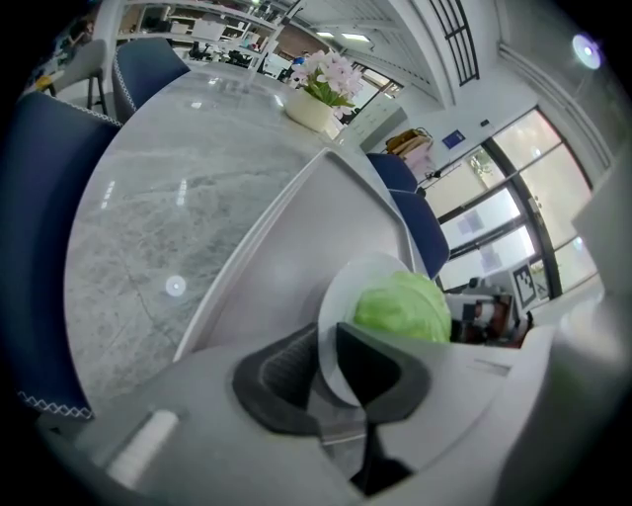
(1) what depth is point 200,292 at
Give it in feet. Format: JSON
Solution: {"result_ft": 0.3}
(2) I want to know how far point 438,283 is from the camera. Give it in feet. Format: JSON
Solution: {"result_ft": 10.0}
(3) Would you say point 405,128 sits under 6 ft away from the camera? Format: JSON
Solution: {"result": false}
(4) Which one is farther, camera-wise: point 377,234 or point 378,137? Format: JSON
Solution: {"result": "point 378,137"}
(5) Depth-wise, point 353,125 or point 414,146: which comes first? Format: JSON
Solution: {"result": "point 414,146"}
